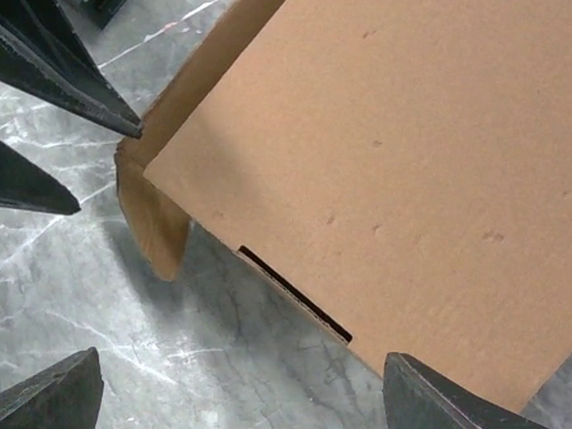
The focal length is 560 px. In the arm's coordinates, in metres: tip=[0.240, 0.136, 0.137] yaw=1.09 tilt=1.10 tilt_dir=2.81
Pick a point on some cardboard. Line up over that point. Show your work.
Cardboard: pixel (447, 153)
Spot straight below the gripper: (328, 390)
Error right in the picture ≈ 0.060 m
Error up in the picture ≈ 0.086 m
Picture right, in the arm's axes = (cos(yaw), sin(yaw)) = (cos(1.09), sin(1.09)) = (0.462, 0.887)
Picture up, in the arm's axes = (-sin(yaw), cos(yaw)) = (-0.887, 0.462)
Move = error right × picture right + error up × picture up = 0.060 × (0.462, 0.887) + 0.086 × (-0.887, 0.462) = (-0.049, 0.093) m
New position = tip + move = (0.240, 0.136) + (-0.049, 0.093) = (0.191, 0.229) m
Length of the move = √((-0.049)² + 0.093²) = 0.105 m
Lined up to begin with (within 0.02 m)? 0.105 ≥ 0.02, so no
